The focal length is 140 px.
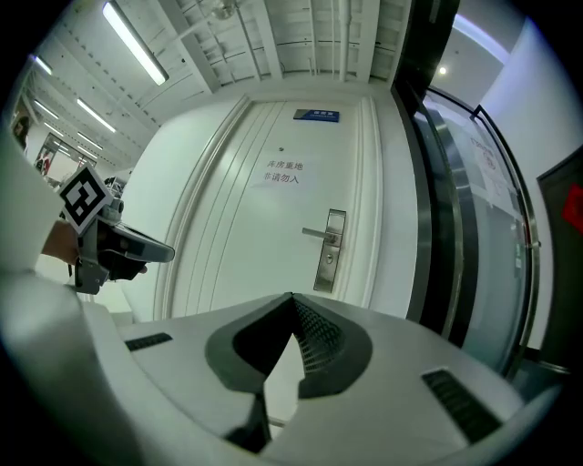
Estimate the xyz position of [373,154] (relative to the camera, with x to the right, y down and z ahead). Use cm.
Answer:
(39.6, -37.4, 58.3)

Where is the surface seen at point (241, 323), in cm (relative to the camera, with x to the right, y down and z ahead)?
(-2.7, 5.0, 6.2)

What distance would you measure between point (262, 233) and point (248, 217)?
11.0cm

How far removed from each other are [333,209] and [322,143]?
0.41 m

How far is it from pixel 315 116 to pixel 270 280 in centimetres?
101.8

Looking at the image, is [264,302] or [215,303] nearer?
[264,302]

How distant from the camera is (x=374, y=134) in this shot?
2.015ft

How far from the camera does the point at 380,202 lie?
1.669 ft

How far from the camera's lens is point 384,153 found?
0.59m

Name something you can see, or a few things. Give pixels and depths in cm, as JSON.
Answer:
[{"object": "lock plate", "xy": [332, 250], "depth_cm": 53.3}]

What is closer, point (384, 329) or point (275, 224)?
point (384, 329)

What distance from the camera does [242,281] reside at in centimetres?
55.7

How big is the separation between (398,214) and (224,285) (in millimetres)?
832

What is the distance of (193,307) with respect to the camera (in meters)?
0.55

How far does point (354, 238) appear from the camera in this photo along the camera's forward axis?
0.52m

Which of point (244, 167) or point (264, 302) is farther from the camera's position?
point (244, 167)

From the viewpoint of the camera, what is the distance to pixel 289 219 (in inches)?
23.63

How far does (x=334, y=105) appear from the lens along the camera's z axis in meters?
0.79
